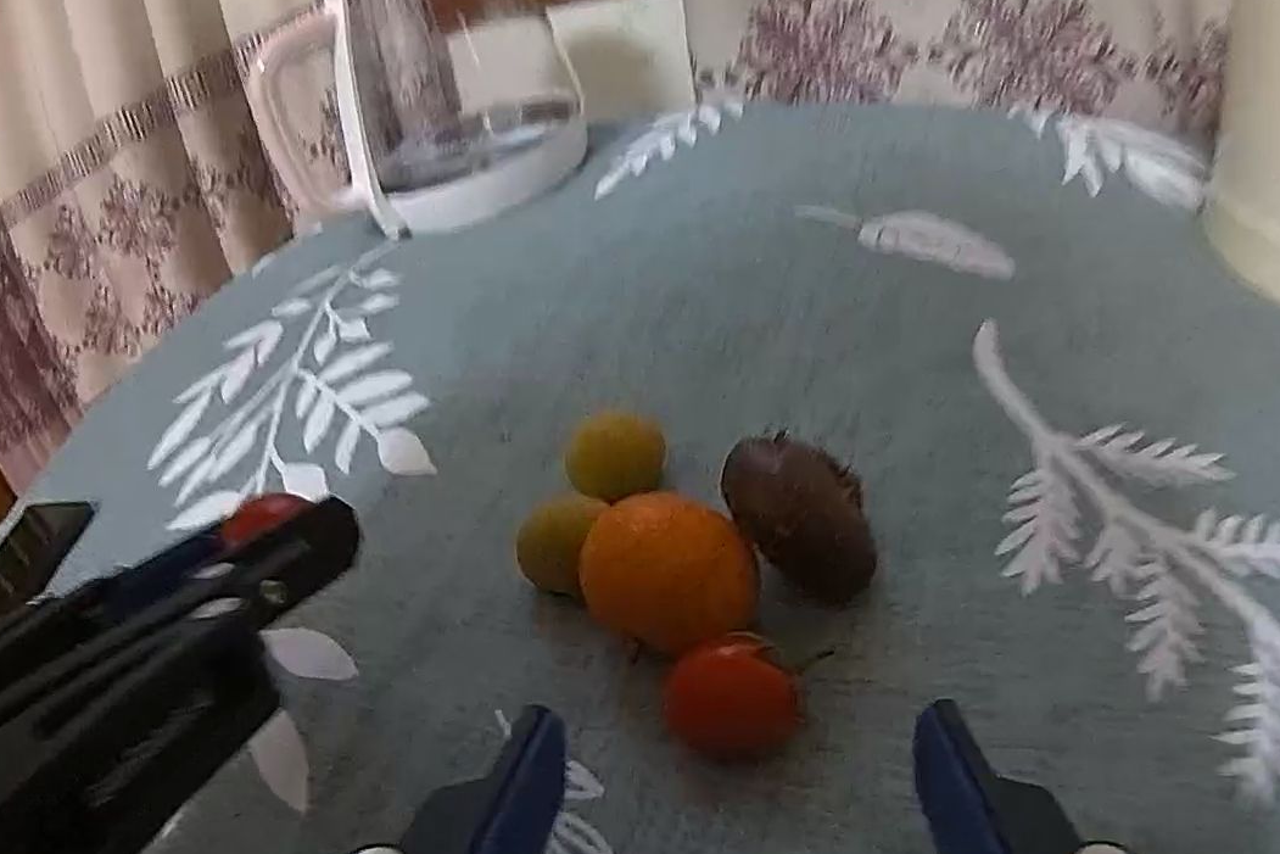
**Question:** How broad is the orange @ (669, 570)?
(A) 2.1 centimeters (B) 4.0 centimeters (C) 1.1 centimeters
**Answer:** B

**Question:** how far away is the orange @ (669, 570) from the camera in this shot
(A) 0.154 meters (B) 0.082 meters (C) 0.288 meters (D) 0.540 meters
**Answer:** A

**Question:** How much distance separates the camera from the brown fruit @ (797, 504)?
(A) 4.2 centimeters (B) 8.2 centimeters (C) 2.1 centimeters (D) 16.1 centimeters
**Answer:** D

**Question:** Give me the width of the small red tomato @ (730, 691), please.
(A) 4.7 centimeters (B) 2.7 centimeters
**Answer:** B

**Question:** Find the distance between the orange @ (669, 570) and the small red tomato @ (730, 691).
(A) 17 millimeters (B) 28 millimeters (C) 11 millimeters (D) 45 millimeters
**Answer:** B

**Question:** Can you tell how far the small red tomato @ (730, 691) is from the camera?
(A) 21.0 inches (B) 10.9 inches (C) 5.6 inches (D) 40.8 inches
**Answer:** C

